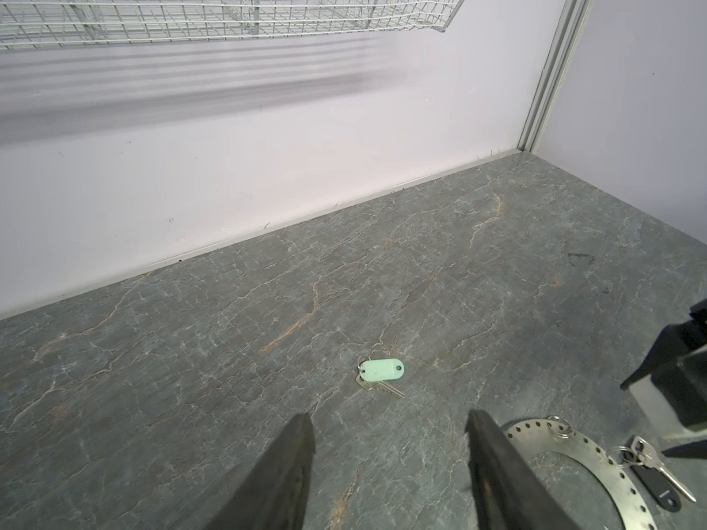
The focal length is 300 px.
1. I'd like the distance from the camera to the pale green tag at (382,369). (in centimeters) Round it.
33
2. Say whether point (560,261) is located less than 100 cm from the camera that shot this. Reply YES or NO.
YES
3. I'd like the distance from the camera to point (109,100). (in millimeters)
367
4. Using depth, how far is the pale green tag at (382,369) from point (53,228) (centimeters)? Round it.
43
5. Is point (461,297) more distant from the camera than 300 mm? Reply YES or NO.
YES
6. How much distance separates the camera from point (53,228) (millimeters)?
406
